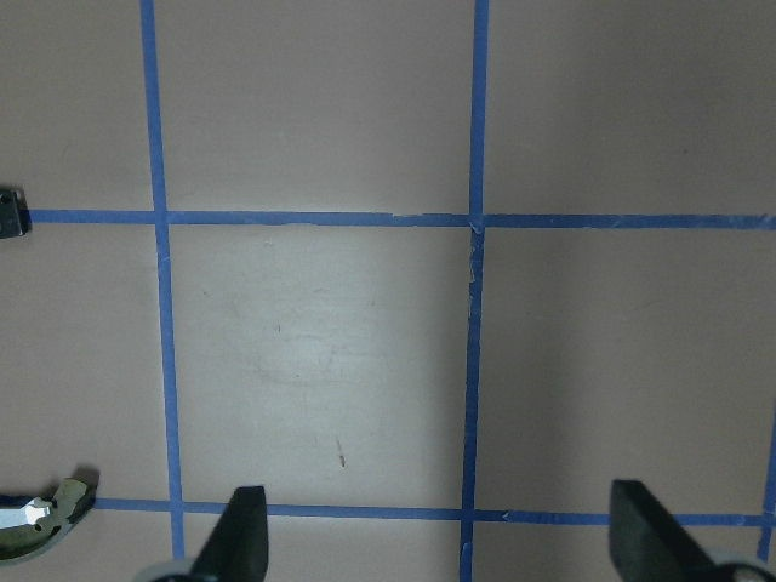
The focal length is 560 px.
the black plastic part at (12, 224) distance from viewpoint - 42.4 centimeters
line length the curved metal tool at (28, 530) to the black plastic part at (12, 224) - 24.6 centimeters
